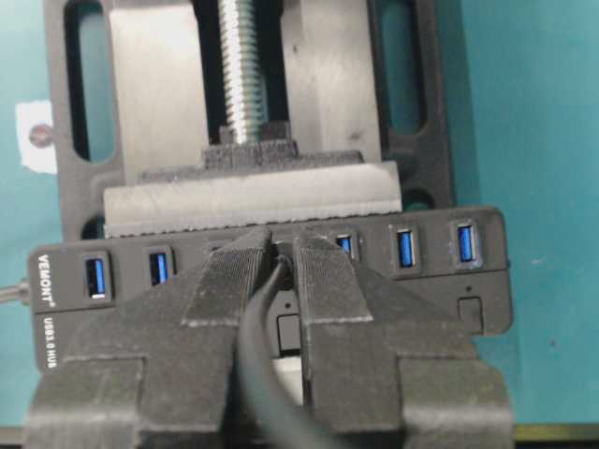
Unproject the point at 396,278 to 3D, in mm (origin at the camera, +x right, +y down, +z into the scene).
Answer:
(35, 16, 208)

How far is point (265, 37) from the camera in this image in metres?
0.257

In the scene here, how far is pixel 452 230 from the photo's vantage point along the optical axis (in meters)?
0.208

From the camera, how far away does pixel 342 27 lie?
235 millimetres

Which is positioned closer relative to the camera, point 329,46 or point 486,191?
point 329,46

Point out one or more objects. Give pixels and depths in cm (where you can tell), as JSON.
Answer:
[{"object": "USB", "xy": [282, 250]}, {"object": "bar-shaped fixed hub", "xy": [468, 308], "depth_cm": 20.8}]

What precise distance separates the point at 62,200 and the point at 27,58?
0.216ft

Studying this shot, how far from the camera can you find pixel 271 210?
208 millimetres

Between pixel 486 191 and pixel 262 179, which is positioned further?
pixel 486 191

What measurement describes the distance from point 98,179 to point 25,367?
0.088 metres

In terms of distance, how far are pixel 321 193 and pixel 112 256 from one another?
74 millimetres

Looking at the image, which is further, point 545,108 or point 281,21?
point 545,108

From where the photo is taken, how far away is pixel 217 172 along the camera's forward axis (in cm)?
21.1

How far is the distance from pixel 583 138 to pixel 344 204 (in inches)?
5.00

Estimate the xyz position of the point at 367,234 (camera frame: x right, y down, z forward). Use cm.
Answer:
(2.5, 0.1, 20.8)

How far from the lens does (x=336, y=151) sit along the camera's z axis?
23.3 centimetres

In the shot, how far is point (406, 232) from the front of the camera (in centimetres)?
20.9

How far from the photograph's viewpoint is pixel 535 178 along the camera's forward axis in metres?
0.265
